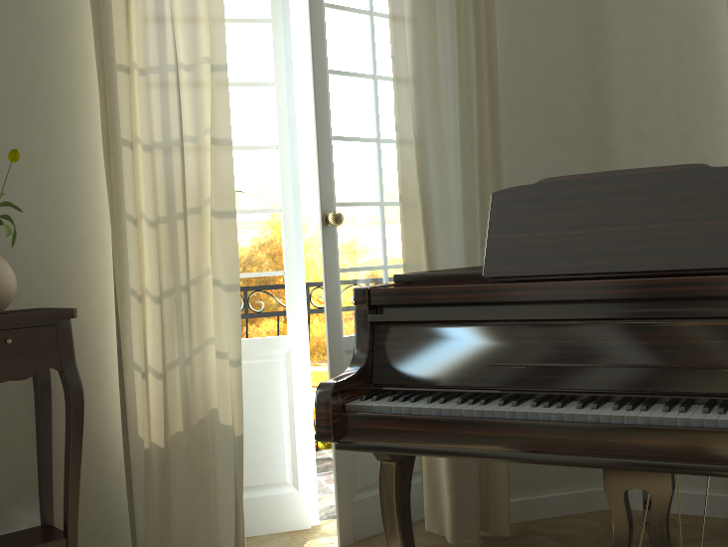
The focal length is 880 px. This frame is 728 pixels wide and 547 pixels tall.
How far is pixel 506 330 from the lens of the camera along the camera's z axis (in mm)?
2393

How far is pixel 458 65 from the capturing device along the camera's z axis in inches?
150

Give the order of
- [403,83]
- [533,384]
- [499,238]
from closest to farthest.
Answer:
[533,384] → [499,238] → [403,83]

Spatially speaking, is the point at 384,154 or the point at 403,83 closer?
the point at 403,83

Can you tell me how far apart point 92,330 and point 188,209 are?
625 millimetres

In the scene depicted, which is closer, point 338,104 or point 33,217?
point 33,217

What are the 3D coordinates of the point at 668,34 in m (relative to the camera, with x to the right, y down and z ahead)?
(1.36, -1.07, 4.01)

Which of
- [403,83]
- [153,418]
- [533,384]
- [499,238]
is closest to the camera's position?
[533,384]

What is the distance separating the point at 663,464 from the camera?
2.00 metres

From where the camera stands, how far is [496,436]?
2184 millimetres

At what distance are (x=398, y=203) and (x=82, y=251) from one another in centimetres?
145

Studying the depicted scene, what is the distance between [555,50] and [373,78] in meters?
0.86

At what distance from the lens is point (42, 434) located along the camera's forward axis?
3313 millimetres

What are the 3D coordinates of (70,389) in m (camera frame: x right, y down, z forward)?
(-1.05, 0.41, 3.10)

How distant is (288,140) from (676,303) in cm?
225

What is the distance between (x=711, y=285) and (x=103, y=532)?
2.54 metres

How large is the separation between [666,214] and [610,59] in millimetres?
2056

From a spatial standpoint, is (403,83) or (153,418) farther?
(403,83)

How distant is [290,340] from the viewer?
160 inches

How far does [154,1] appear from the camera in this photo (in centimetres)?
339

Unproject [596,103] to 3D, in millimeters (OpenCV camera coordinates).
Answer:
(1085, -792, 4172)

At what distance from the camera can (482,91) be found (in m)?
3.81

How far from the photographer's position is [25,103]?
343cm
